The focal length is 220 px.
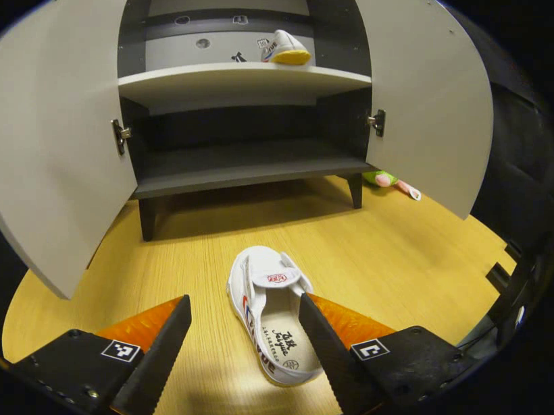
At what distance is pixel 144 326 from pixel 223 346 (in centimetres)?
15.0

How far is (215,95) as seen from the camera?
1.342ft

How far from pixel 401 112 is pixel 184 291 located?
18.00 inches

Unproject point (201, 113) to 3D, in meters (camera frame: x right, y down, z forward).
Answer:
(-0.182, -0.271, 0.470)

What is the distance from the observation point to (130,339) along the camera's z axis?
2.70 inches

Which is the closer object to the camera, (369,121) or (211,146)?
(369,121)

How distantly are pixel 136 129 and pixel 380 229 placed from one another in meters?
0.51

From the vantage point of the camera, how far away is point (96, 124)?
0.16 metres

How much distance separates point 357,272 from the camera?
29.2 cm

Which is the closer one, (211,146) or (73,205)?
(73,205)

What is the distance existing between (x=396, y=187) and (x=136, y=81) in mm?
645

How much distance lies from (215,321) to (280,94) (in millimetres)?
533

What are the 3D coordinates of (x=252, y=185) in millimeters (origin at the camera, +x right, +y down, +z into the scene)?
(-60, -61, 528)

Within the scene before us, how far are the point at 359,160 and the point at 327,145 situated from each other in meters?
0.12

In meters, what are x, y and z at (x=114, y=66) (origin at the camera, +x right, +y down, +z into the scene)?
(-0.211, -0.223, 0.166)

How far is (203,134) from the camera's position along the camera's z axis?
49.8cm

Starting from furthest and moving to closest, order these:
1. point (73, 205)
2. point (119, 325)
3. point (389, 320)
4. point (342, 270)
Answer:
point (342, 270) > point (389, 320) > point (73, 205) > point (119, 325)

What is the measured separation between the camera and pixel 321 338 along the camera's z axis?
10.0 centimetres

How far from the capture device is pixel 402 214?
43.2 cm

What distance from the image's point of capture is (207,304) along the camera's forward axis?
0.789 feet

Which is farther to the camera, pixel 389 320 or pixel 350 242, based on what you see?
pixel 350 242

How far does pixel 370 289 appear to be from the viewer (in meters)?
0.26

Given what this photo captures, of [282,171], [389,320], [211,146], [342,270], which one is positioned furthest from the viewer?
[211,146]
